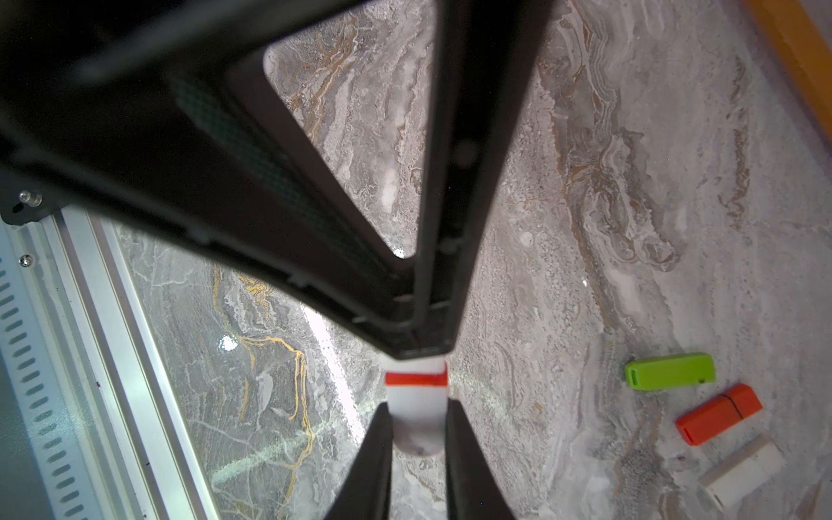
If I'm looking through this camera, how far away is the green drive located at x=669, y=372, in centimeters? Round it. ~21 cm
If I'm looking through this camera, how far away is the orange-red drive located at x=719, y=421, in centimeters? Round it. ~21 cm
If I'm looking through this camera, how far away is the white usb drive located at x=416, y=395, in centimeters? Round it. ~8 cm
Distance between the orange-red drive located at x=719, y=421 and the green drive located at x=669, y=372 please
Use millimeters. ~45 mm
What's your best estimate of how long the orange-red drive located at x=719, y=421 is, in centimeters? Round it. ~6 cm
